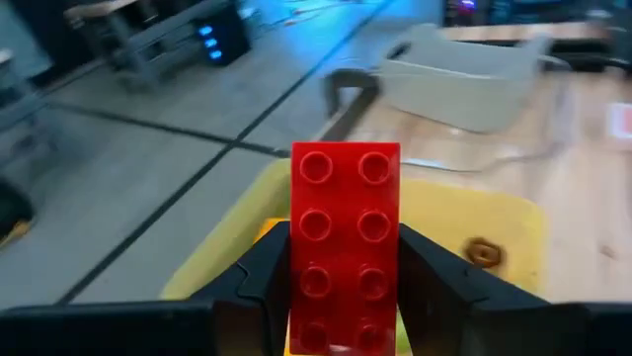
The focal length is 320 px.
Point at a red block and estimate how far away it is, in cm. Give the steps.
Location: (346, 172)
Edge pixels: (292, 247), (397, 249)
Size in pixels = √((397 − 292)² + (249 − 247)²) = 105 px
True size ≈ 3.0 cm
Depth = focal length × true size / size in pixels = 320 × 3.0 / 105 = 9.1 cm
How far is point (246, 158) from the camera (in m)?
2.057
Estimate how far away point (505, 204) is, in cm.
25.4
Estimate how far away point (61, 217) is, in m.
2.051
